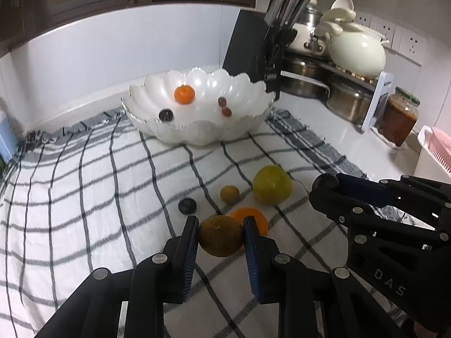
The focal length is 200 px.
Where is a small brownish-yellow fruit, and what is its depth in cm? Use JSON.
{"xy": [221, 234], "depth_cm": 10.6}
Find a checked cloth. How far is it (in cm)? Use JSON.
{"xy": [89, 195], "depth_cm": 24.1}
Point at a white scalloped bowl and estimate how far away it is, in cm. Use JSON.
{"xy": [198, 123], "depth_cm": 24.8}
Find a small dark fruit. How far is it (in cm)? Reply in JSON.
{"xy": [165, 114], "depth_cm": 35.8}
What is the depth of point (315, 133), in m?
0.376
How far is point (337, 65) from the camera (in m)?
0.387
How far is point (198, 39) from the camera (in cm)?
45.4
